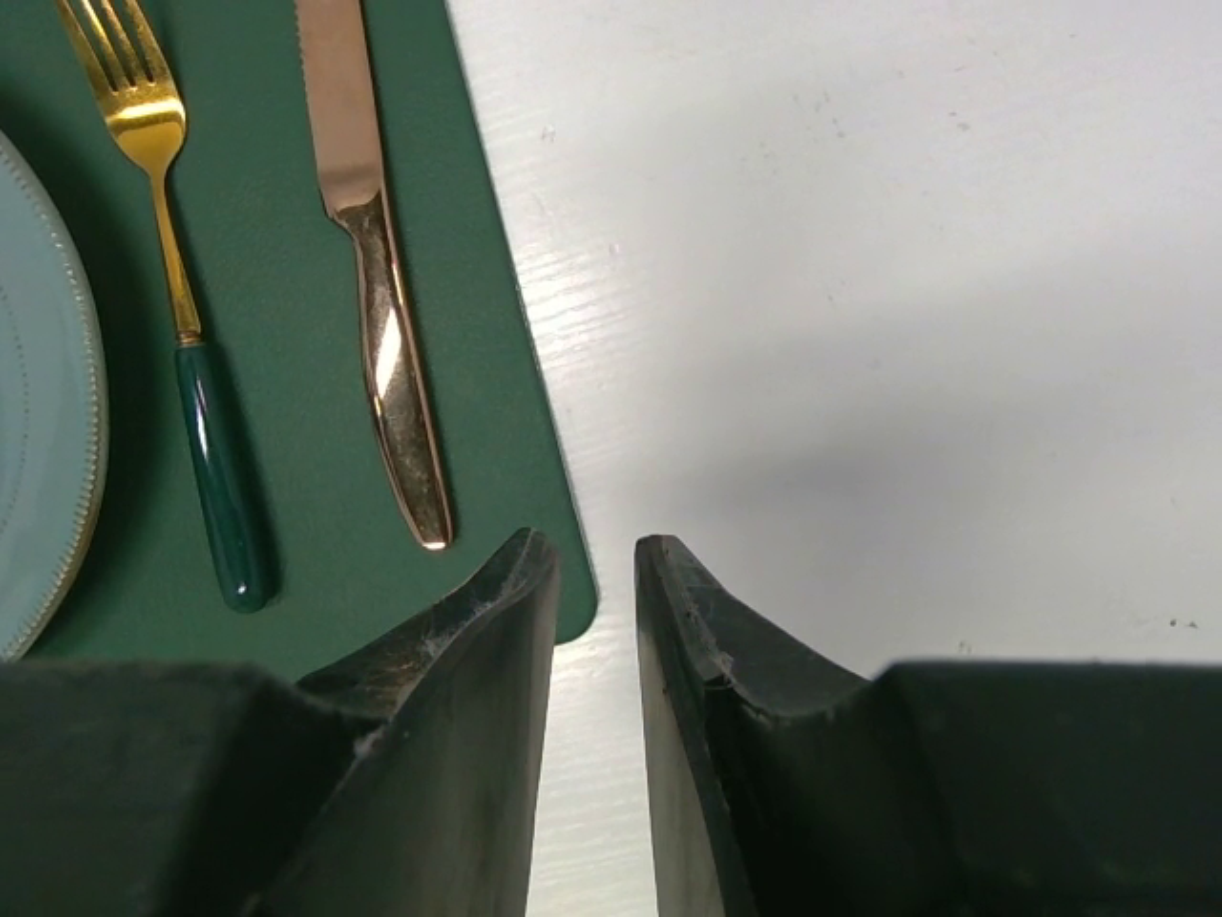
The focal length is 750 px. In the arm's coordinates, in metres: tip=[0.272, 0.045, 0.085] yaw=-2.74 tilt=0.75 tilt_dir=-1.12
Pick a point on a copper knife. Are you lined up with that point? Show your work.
Copper knife: pixel (392, 377)
Where the gripper would land if lowered straight down: (609, 485)
Offset right in the picture: about -0.062 m
Offset up in the picture: about 0.032 m
Picture right, in the arm's axes = (cos(yaw), sin(yaw)) = (cos(-2.74), sin(-2.74)) = (-0.920, -0.391)
Picture up, in the arm's axes = (-sin(yaw), cos(yaw)) = (0.391, -0.920)
Move = offset right * picture right + offset up * picture up = -0.062 * (-0.920, -0.391) + 0.032 * (0.391, -0.920) = (0.070, -0.005) m
Target = tip + move = (0.272, 0.045) + (0.070, -0.005) = (0.342, 0.040) m
Distance to move = sqrt(0.070^2 + (-0.005)^2) = 0.070 m
Lined up (within 0.02 m)? 0.070 >= 0.02, so no
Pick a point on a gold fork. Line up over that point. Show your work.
Gold fork: pixel (138, 96)
Where the gripper would land if lowered straight down: (609, 485)
Offset right in the picture: about -0.134 m
Offset up in the picture: about 0.111 m
Picture right, in the arm's axes = (cos(yaw), sin(yaw)) = (cos(-2.74), sin(-2.74)) = (-0.920, -0.391)
Picture up, in the arm's axes = (-sin(yaw), cos(yaw)) = (0.391, -0.920)
Move = offset right * picture right + offset up * picture up = -0.134 * (-0.920, -0.391) + 0.111 * (0.391, -0.920) = (0.167, -0.050) m
Target = tip + move = (0.272, 0.045) + (0.167, -0.050) = (0.439, -0.005) m
Distance to move = sqrt(0.167^2 + (-0.050)^2) = 0.174 m
Lined up already (within 0.02 m)? 0.174 >= 0.02, so no
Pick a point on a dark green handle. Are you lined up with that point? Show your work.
Dark green handle: pixel (231, 507)
Where the gripper would land if lowered straight down: (609, 485)
Offset right in the picture: about -0.111 m
Offset up in the picture: about -0.006 m
Picture right, in the arm's axes = (cos(yaw), sin(yaw)) = (cos(-2.74), sin(-2.74)) = (-0.920, -0.391)
Picture up, in the arm's axes = (-sin(yaw), cos(yaw)) = (0.391, -0.920)
Move = offset right * picture right + offset up * picture up = -0.111 * (-0.920, -0.391) + (-0.006) * (0.391, -0.920) = (0.100, 0.049) m
Target = tip + move = (0.272, 0.045) + (0.100, 0.049) = (0.372, 0.094) m
Distance to move = sqrt(0.100^2 + 0.049^2) = 0.111 m
Lined up (within 0.02 m)? 0.111 >= 0.02, so no
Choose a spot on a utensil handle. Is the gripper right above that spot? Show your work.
Utensil handle: pixel (388, 339)
Where the gripper would land if lowered straight down: (609, 485)
Offset right in the picture: about -0.063 m
Offset up in the picture: about 0.043 m
Picture right, in the arm's axes = (cos(yaw), sin(yaw)) = (cos(-2.74), sin(-2.74)) = (-0.920, -0.391)
Picture up, in the arm's axes = (-sin(yaw), cos(yaw)) = (0.391, -0.920)
Move = offset right * picture right + offset up * picture up = -0.063 * (-0.920, -0.391) + 0.043 * (0.391, -0.920) = (0.075, -0.015) m
Target = tip + move = (0.272, 0.045) + (0.075, -0.015) = (0.347, 0.030) m
Distance to move = sqrt(0.075^2 + (-0.015)^2) = 0.076 m
Lined up (within 0.02 m)? 0.076 >= 0.02, so no
